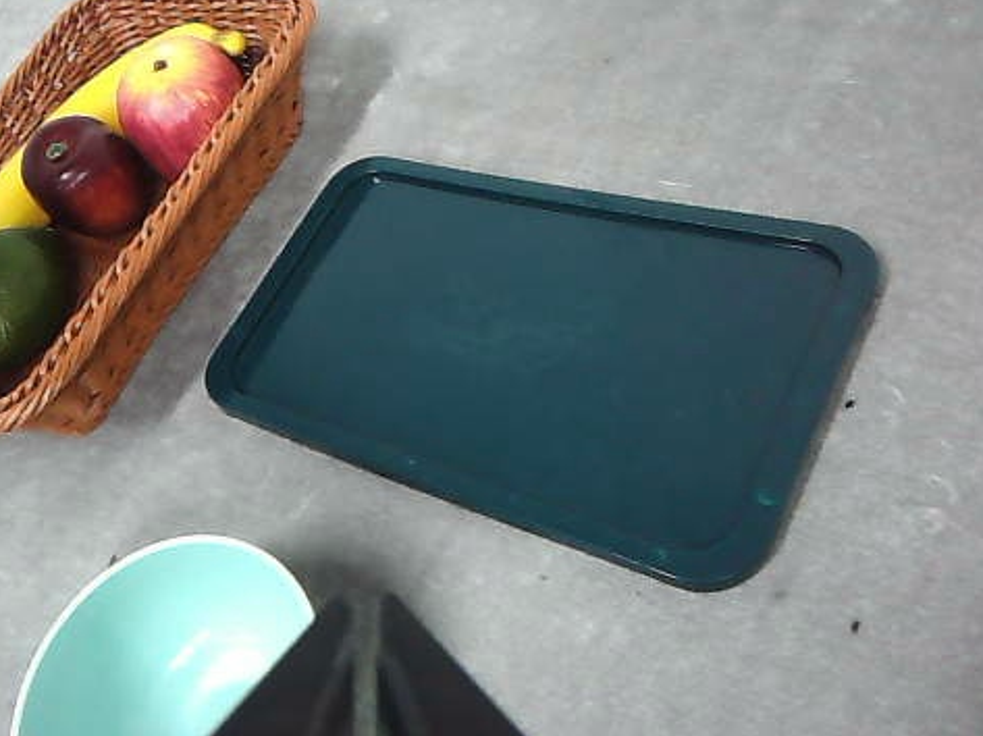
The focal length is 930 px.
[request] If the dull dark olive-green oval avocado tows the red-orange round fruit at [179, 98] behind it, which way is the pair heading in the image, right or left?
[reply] Left.
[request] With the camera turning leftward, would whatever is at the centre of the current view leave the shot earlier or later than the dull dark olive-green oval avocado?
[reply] Earlier.
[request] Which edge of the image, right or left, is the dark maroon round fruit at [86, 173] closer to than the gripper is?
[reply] Left.
